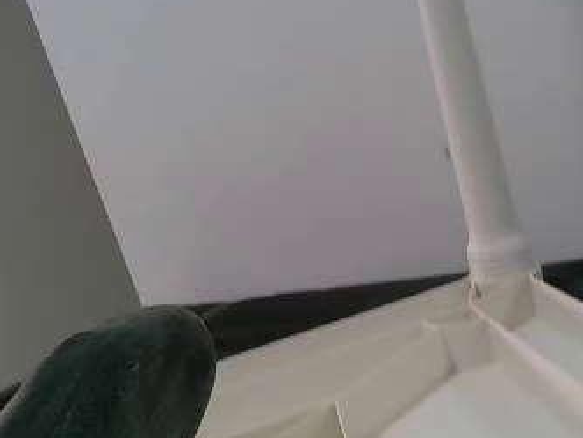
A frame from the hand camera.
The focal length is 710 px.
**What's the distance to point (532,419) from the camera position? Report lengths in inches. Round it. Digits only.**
15

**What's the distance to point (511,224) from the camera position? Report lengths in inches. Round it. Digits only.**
21

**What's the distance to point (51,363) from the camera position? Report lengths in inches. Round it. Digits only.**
3

